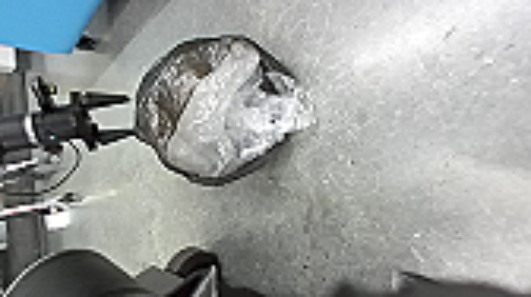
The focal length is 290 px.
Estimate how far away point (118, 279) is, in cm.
33.4
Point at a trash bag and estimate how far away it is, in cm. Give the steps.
Position in the image: (222, 105)
Opposite edges: (160, 152), (273, 60)
Apparent size = √((273 − 160)² + (152 − 60)²) = 146 px
True size ≈ 26.2 cm
Depth = focal length × true size / apparent size = 290 × 26.2 / 146 = 52.0 cm
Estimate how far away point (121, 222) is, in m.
1.167
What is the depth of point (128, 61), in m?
1.070
